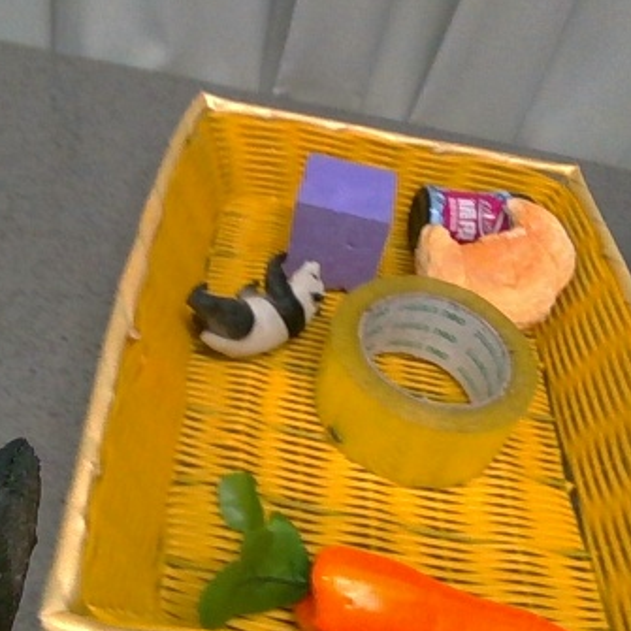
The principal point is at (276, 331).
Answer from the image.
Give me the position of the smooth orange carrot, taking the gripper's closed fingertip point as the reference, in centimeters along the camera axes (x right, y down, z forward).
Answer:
(2.9, 9.1, 20.3)
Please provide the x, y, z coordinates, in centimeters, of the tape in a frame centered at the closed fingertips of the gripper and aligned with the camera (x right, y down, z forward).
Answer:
(5.8, 3.4, 25.9)
